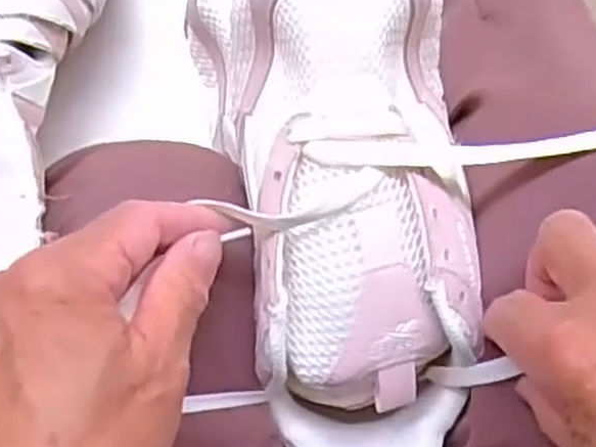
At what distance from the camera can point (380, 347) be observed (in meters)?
0.30

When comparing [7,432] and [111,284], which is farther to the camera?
[111,284]

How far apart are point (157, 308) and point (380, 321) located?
86mm

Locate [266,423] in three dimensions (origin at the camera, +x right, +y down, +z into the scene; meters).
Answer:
(-0.012, 0.079, 0.323)

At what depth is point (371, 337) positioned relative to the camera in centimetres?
29.7

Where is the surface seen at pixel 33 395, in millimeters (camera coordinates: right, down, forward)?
(-69, 45, 219)

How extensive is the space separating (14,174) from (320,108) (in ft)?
0.37

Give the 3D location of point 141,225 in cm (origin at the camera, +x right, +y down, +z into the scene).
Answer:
(-5.0, 0.1, 26.2)

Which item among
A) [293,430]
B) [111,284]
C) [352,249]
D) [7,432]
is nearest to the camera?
[7,432]

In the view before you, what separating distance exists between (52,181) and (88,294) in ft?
0.39

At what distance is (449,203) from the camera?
0.31 m

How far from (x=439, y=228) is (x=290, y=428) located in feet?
0.34

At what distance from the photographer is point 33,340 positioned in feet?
0.74

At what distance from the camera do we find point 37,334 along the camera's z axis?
22.7cm

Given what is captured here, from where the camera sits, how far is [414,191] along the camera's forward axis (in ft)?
0.96

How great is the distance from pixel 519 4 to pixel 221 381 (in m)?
0.26

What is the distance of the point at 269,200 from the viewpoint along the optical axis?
294 mm

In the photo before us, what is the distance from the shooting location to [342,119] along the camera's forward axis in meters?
0.29

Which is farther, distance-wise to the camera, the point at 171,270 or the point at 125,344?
the point at 171,270

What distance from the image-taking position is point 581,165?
0.31 meters

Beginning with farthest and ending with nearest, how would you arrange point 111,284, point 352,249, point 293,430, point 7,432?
point 293,430
point 352,249
point 111,284
point 7,432

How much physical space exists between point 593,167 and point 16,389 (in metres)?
0.22
